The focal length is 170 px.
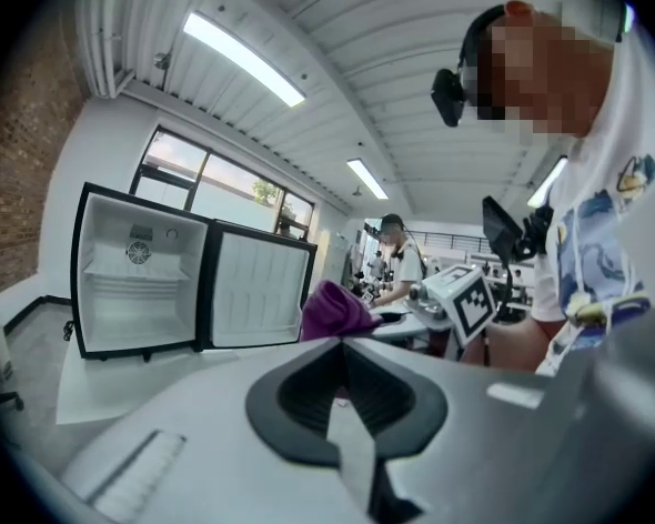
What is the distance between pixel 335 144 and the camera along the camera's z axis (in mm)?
2036

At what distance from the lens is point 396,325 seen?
0.624 ft

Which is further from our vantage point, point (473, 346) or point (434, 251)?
point (434, 251)

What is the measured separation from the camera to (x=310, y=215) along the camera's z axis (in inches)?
151.68

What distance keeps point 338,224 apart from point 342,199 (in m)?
0.66

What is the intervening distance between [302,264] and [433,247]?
3558mm

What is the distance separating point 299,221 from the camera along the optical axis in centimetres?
371.7

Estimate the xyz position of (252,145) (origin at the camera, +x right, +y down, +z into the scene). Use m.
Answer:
(-1.173, -1.777, 2.155)

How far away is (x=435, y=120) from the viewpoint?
118.9 cm

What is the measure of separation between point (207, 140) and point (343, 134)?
1910 mm

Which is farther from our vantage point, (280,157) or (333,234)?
(333,234)

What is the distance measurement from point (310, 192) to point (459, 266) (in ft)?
11.89

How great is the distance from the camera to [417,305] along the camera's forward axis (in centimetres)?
20.5

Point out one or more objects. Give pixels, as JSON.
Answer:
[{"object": "fridge", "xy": [135, 274]}]

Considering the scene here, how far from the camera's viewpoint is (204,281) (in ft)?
1.49

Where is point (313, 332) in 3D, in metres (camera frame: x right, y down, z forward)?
(-0.016, 0.079, 0.180)

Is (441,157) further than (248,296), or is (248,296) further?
(441,157)

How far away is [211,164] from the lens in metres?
2.08
